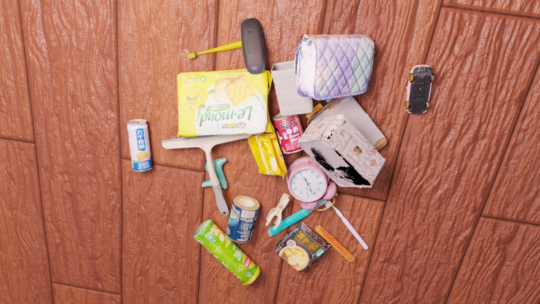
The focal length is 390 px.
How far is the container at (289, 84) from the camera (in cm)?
92.3
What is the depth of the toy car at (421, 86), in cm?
91.8
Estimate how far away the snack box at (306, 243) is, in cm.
111.1
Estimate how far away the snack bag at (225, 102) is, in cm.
94.7
